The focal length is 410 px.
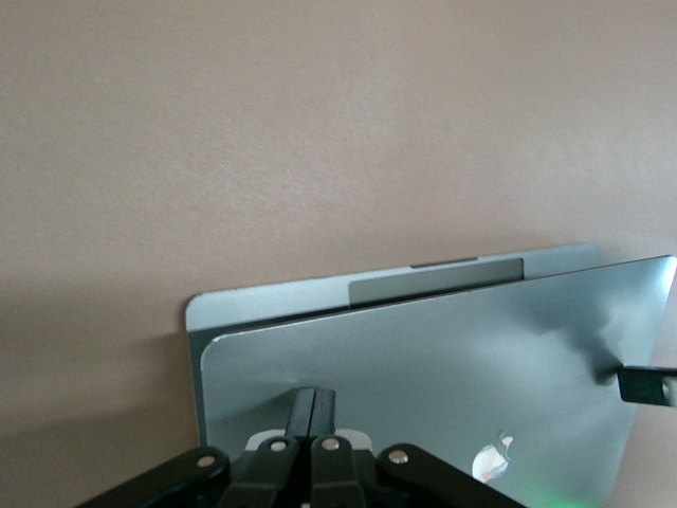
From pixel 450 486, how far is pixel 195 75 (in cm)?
19.4

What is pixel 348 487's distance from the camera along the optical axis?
3.61 inches

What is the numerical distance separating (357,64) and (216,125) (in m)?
0.09

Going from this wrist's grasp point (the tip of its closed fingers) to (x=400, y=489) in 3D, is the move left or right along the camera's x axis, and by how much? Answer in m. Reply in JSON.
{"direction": "right", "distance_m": 0.025}

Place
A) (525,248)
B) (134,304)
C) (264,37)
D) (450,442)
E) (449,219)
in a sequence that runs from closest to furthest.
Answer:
(134,304) → (264,37) → (450,442) → (449,219) → (525,248)

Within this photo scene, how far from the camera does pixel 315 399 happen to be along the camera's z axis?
0.15m

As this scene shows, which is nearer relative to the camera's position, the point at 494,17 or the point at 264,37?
the point at 264,37

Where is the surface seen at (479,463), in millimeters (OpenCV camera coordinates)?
(85, 125, 250)

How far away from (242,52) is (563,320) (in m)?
0.25

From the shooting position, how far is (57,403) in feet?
0.57

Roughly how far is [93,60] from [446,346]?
0.708ft

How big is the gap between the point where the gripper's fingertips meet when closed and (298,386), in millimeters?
25

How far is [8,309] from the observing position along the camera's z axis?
16.5 cm

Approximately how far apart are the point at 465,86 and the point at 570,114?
10.3 centimetres

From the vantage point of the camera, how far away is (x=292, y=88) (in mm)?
213

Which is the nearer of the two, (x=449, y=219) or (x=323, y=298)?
(x=323, y=298)

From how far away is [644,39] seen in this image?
0.34 metres

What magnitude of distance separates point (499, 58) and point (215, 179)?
0.21 meters

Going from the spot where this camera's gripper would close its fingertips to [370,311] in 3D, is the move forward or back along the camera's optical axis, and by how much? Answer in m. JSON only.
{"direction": "forward", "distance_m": 0.034}

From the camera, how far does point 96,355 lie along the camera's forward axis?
0.586ft

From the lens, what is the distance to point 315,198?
0.22 meters

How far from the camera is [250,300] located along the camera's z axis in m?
0.20

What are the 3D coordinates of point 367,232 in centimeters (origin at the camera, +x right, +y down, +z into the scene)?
(1.5, -1.5, 23.5)

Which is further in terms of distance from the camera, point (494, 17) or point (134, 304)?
point (494, 17)

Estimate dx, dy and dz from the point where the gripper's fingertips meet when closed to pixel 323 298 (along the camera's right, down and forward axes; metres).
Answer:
(0.000, -0.041, 0.056)

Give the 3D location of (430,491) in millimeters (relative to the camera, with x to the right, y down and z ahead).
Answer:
(21, 55, 95)

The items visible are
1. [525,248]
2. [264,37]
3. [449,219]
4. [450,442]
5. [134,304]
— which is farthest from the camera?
[525,248]
